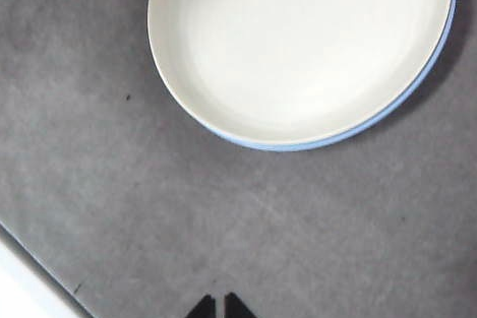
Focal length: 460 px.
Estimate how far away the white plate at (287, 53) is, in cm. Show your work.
Real size ≈ 19.3 cm
Edges: (153, 53), (437, 53)
Size in the image = 437 − 153 = 284 px
Distance from the camera = focal length × real size / size in the image = 460 × 19.3 / 284 = 31.3 cm
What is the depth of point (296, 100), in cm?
32.0
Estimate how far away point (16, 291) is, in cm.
38.0
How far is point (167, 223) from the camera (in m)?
0.35
